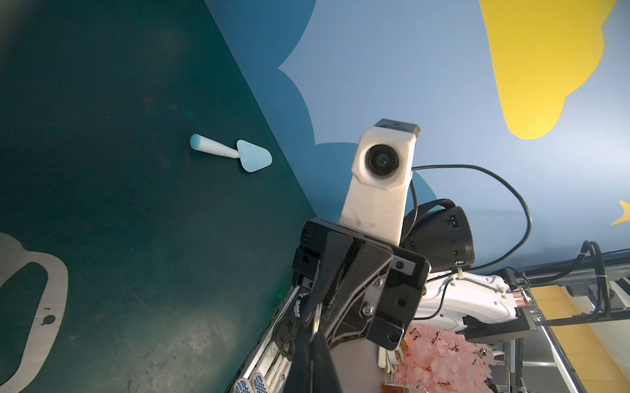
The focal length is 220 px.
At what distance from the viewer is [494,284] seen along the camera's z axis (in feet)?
1.148

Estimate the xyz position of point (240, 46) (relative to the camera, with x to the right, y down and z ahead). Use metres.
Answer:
(-0.190, -0.436, 0.599)

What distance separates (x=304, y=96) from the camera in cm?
60.2

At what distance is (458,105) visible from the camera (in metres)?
0.490

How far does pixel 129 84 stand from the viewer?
1.120 ft

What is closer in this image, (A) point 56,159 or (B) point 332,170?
(A) point 56,159

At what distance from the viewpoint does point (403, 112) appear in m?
0.534

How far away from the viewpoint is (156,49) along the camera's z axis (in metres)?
0.397

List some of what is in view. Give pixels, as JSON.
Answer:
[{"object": "grey keyring", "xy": [54, 295]}]

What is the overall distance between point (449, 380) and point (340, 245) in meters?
0.919

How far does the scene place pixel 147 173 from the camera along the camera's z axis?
1.075 feet

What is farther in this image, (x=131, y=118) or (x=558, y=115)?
(x=558, y=115)

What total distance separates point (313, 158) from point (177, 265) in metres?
0.462

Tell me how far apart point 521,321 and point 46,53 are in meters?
0.732

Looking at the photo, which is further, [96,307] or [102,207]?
[102,207]

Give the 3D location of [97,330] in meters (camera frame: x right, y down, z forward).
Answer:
(-0.236, 0.116, 0.243)

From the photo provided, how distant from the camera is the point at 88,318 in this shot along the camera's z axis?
240 millimetres

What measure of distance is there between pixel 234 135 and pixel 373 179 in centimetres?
43.2
